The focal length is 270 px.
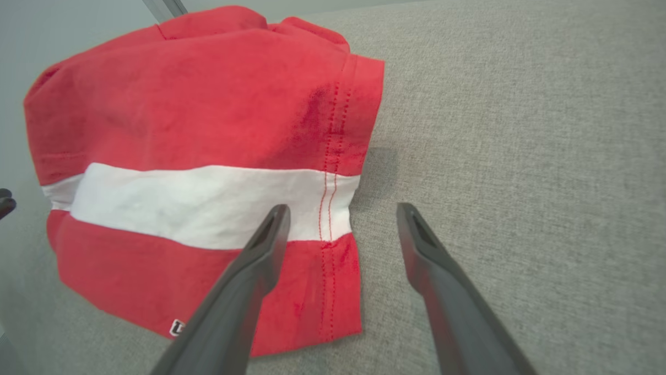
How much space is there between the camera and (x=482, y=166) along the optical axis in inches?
5.77

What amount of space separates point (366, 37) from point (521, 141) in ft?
0.61

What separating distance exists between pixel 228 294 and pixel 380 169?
0.12 metres

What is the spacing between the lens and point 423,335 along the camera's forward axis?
11.5cm

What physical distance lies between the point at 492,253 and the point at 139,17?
1.03 m

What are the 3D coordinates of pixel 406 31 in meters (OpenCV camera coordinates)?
(0.068, -0.145, 0.255)

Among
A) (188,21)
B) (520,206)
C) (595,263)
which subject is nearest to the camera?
(595,263)

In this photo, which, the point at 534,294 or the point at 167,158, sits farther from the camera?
the point at 167,158

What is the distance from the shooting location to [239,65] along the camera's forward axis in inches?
5.26

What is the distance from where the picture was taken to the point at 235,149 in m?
0.13

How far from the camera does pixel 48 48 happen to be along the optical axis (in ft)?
1.99

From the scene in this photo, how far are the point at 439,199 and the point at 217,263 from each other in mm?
116

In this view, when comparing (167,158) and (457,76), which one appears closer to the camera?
(167,158)

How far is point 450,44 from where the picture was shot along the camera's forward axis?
0.22m

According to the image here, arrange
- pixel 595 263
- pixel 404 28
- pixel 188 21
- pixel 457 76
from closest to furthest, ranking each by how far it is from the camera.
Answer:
1. pixel 595 263
2. pixel 188 21
3. pixel 457 76
4. pixel 404 28

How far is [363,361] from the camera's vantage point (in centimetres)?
11.7

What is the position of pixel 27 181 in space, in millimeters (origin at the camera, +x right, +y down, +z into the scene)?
(-397, -8, 341)

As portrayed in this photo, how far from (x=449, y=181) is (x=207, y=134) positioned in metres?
0.13

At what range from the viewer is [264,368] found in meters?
0.13

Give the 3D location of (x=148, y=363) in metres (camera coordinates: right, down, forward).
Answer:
(-0.105, 0.100, 0.152)

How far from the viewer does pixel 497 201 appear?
134 mm

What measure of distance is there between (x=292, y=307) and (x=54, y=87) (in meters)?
0.21

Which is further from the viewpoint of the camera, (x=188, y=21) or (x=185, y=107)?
(x=188, y=21)
